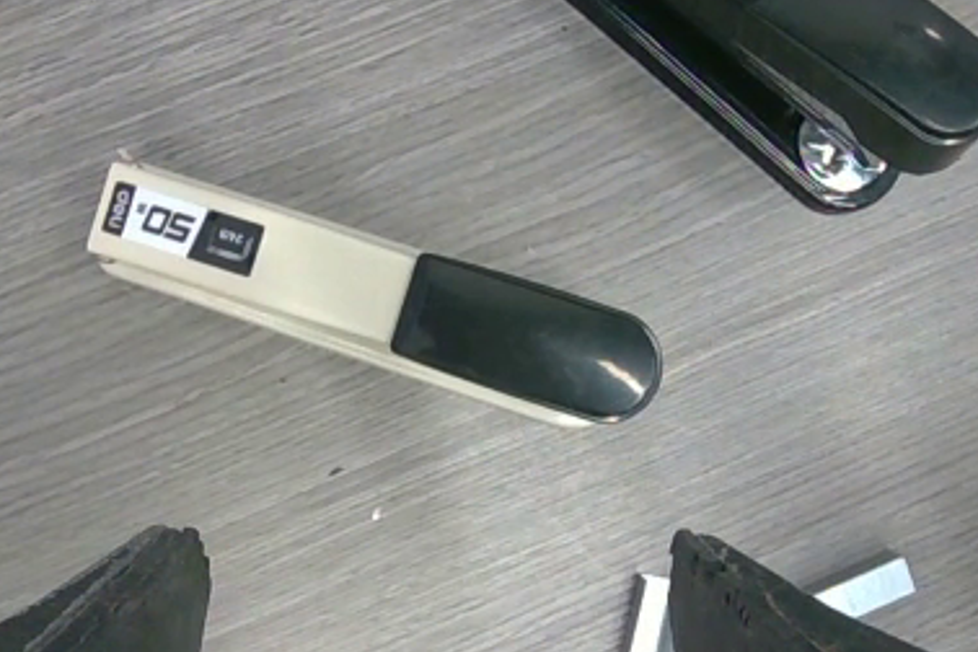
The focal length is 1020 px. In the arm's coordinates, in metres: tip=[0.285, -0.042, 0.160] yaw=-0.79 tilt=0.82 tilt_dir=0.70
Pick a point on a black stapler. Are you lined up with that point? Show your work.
Black stapler: pixel (842, 81)
Going straight down, the gripper lands at: (394, 455)
Gap right in the image ~ 0.101 m
Gap up in the image ~ 0.092 m
Image right, in the arm's axes = (cos(yaw), sin(yaw)) = (cos(-0.79), sin(-0.79)) = (0.704, -0.710)
Image up, in the arm's axes = (-sin(yaw), cos(yaw)) = (0.710, 0.704)
Move = gap right * image right + gap up * image up = 0.101 * (0.704, -0.710) + 0.092 * (0.710, 0.704) = (0.136, -0.007) m
Goal = tip + move = (0.285, -0.042) + (0.136, -0.007) = (0.421, -0.049) m
Distance to move = sqrt(0.136**2 + (-0.007)**2) = 0.136 m
Lined up (within 0.02 m)? 0.136 >= 0.02, so no
